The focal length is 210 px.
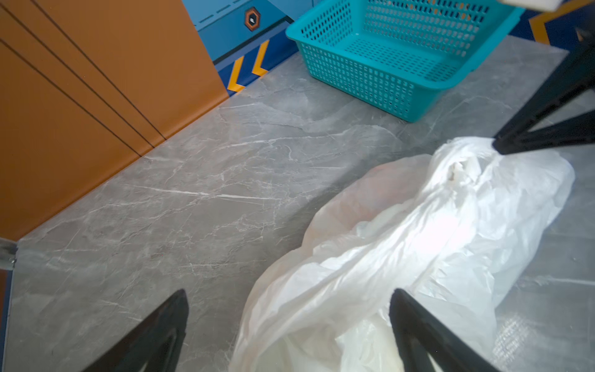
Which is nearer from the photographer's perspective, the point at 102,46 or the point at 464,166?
the point at 464,166

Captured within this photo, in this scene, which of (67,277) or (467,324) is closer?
(467,324)

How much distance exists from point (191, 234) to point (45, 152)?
360mm

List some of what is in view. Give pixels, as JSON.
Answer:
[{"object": "bag", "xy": [419, 241]}]

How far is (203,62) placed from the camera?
50.3 centimetres

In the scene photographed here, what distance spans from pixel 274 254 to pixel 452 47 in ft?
1.784

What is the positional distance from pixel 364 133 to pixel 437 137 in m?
0.124

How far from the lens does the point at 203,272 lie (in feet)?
1.116

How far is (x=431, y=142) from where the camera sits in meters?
0.374

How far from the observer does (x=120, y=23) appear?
385 millimetres

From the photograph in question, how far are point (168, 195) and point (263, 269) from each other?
263mm

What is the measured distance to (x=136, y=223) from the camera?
1.370ft

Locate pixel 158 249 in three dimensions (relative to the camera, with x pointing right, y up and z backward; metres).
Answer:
(-0.241, -0.114, -0.378)

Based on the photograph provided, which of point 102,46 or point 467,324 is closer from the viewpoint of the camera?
point 467,324

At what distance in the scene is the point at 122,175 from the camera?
49.5 cm

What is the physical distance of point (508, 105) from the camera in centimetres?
38.0

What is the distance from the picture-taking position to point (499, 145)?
0.614 ft

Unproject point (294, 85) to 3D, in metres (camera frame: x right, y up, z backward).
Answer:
(0.007, 0.232, -0.534)
